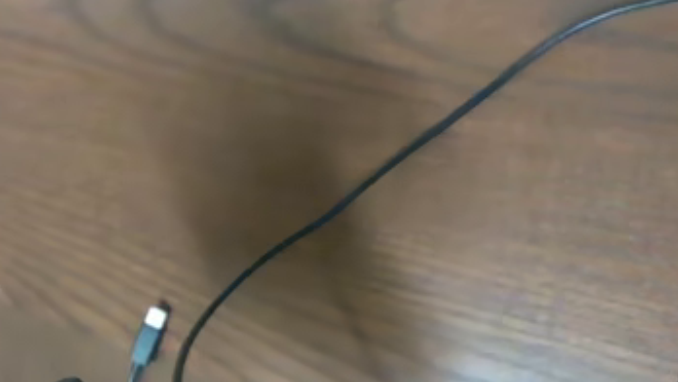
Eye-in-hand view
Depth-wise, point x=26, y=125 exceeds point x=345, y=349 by 173mm.
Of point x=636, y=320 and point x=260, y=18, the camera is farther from point x=260, y=18.
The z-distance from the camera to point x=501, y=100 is 333mm.
